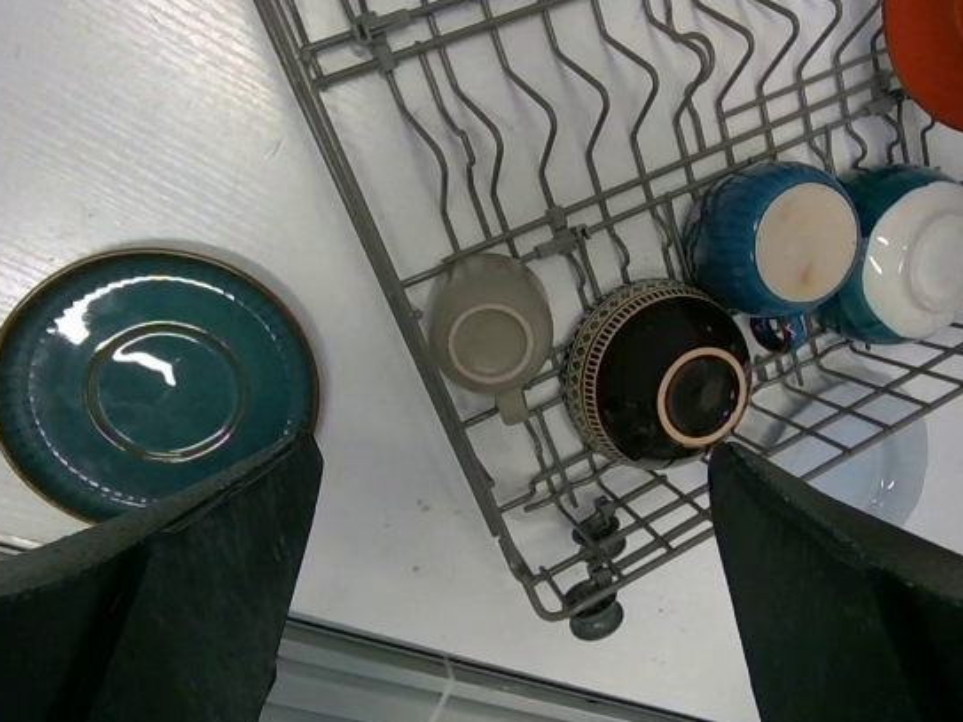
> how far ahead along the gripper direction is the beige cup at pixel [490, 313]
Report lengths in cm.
14.4
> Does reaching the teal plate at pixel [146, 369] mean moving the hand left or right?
left
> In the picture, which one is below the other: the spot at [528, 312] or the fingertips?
the fingertips
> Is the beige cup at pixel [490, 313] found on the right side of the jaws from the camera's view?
no
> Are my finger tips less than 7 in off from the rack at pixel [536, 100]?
no
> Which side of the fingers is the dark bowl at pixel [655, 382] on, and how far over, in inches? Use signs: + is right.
2.5
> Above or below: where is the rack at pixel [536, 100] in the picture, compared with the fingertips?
above
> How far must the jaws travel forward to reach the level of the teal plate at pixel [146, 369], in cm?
12.4
